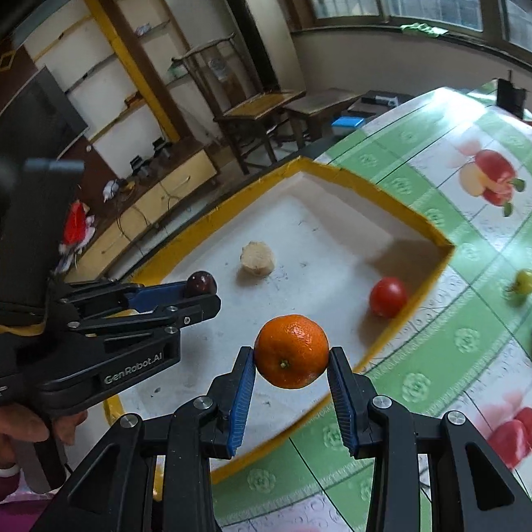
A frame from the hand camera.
1. Find the depth of the orange at (291, 351). Answer in inches. Return JSON.
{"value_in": 4.3}
2. width of the orange at (291, 351) (inches)? Return JSON.
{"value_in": 1.4}
